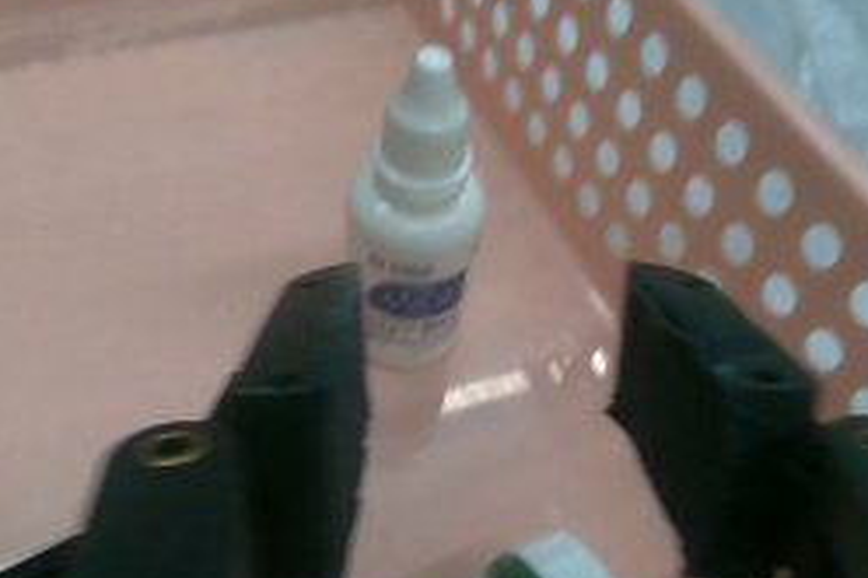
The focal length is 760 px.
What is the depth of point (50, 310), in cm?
19.7
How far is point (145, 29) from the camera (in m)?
0.254
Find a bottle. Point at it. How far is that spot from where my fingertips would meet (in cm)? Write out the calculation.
Where the fingertips would meet: pixel (489, 343), depth ≈ 10.8 cm
Bottle: pixel (414, 232), depth ≈ 15.8 cm
Ahead = object depth - fingertip depth = 15.8 - 10.8 = 5.0 cm
Right of the fingertips ≈ -1.3 cm
Down from the fingertips ≈ -2.5 cm
Distance = √(ahead² + right² + down²) = √(5.0² + (-1.3)² + (-2.5)²) = 5.7 cm
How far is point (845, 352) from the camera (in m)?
0.153
